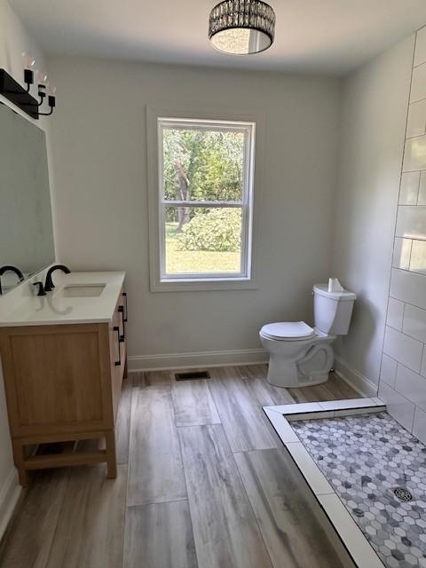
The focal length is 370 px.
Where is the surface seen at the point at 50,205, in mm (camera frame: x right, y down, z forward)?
(-1128, -544, 2557)

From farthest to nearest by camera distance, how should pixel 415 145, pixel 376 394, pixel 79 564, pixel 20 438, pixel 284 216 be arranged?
pixel 284 216 → pixel 376 394 → pixel 415 145 → pixel 20 438 → pixel 79 564

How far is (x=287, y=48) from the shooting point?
245cm

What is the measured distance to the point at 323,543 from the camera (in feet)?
5.10

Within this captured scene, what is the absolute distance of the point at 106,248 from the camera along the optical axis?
2920 millimetres

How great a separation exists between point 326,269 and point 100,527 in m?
2.57

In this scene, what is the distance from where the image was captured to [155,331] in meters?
3.12

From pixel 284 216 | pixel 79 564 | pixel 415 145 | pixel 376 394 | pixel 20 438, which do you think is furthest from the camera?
pixel 284 216

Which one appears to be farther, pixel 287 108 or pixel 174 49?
pixel 287 108

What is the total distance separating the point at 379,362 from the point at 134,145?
2.42 meters

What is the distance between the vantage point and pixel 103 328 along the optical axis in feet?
5.76

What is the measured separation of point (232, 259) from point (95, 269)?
114cm

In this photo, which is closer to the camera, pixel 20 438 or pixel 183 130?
pixel 20 438

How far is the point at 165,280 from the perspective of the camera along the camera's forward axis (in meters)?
3.08

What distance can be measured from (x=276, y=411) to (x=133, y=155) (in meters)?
2.14

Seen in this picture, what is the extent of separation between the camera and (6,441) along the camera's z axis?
1771mm

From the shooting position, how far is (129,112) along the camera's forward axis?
109 inches

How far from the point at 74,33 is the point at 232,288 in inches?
82.5

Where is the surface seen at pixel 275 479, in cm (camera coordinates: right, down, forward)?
(33, 102, 192)

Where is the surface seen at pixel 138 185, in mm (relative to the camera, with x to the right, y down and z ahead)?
(-578, -771, 2879)

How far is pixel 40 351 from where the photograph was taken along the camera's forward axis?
173cm

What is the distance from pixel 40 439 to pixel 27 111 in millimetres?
1772
